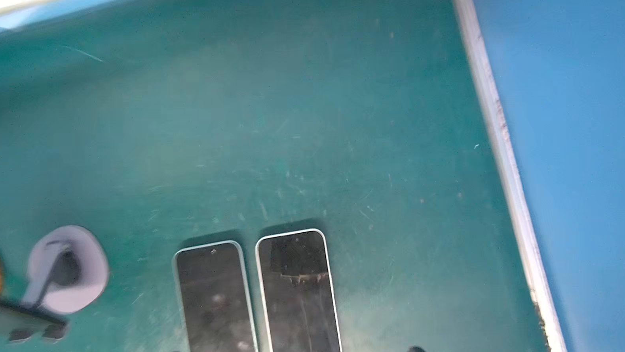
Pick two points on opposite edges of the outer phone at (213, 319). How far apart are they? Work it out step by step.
True span ≈ 7.1 cm
Opposite edges: (185, 325), (251, 313)
Apparent span = √((251 - 185)² + (325 - 313)²) = 67 px
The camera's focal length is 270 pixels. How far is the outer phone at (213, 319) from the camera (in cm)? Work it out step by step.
Depth = focal length · true span / apparent span = 270 · 7.1 / 67 = 28.6 cm
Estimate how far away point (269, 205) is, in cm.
28.3
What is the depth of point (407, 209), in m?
0.277
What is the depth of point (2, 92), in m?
0.298
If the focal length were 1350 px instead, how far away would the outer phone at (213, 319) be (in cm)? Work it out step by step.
Depth = focal length · true span / apparent span = 1350 · 7.1 / 67 = 143.1 cm
